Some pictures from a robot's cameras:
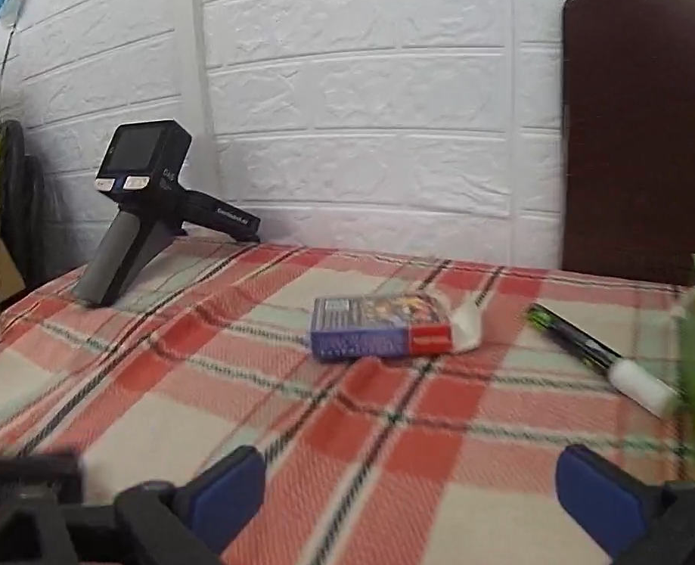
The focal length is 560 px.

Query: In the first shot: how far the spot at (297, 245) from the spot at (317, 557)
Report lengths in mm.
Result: Approximately 412 mm.
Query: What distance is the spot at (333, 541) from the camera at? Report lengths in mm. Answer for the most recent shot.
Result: The depth is 216 mm.
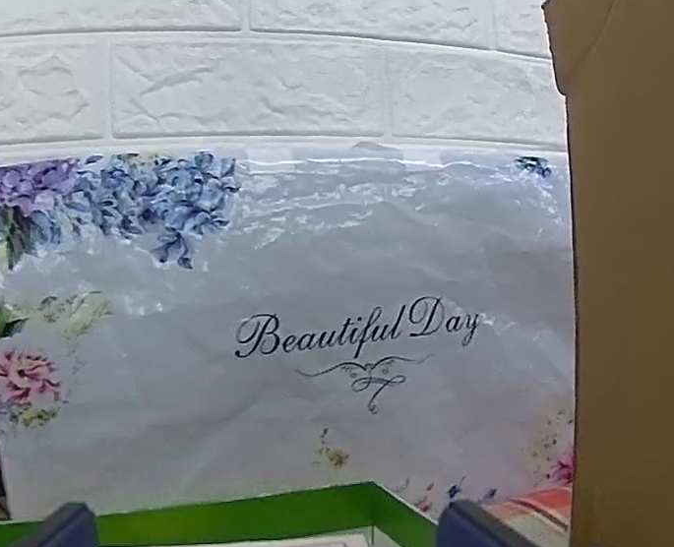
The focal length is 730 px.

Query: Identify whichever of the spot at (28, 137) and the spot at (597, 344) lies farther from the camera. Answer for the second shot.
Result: The spot at (28, 137) is farther.
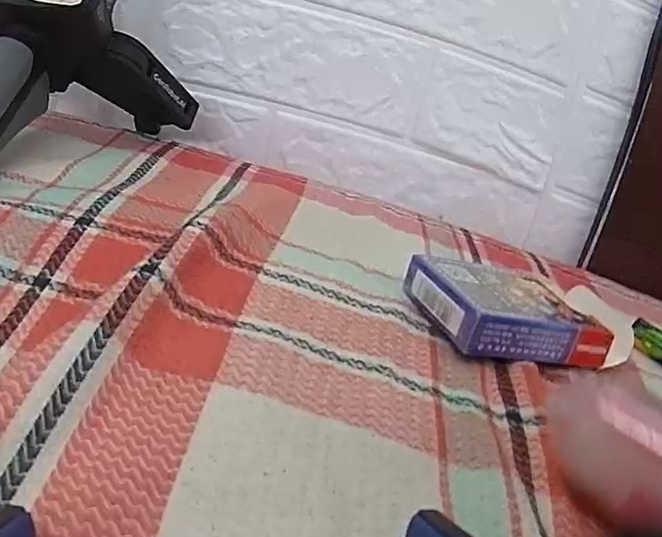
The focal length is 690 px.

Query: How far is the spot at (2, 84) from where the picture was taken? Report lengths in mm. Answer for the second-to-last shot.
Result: That's 426 mm.
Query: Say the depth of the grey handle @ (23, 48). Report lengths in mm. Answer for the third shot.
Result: Its depth is about 316 mm.
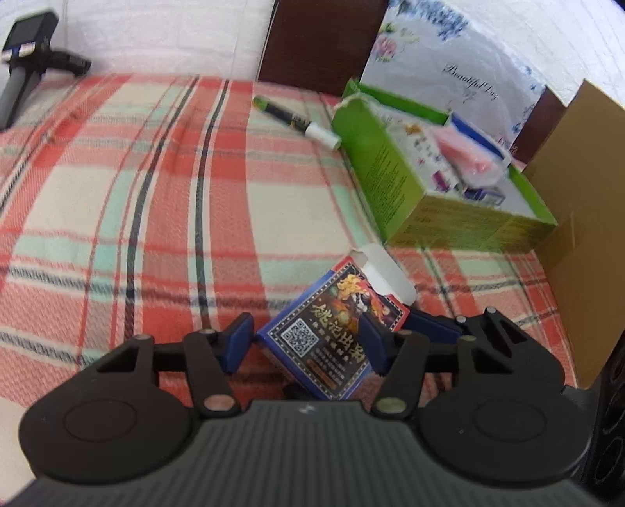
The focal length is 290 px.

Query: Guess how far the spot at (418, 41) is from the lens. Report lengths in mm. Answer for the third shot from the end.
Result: That's 518 mm.
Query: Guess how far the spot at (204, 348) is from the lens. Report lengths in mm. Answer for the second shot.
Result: Looks like 437 mm.
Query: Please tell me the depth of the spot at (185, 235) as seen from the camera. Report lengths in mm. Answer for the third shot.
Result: Depth: 272 mm.
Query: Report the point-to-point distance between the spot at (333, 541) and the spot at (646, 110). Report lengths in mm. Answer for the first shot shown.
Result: Looks like 378 mm.
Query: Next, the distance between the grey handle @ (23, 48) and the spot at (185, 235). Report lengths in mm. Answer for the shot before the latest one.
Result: They're about 147 mm apart.
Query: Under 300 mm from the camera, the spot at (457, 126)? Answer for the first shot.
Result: no
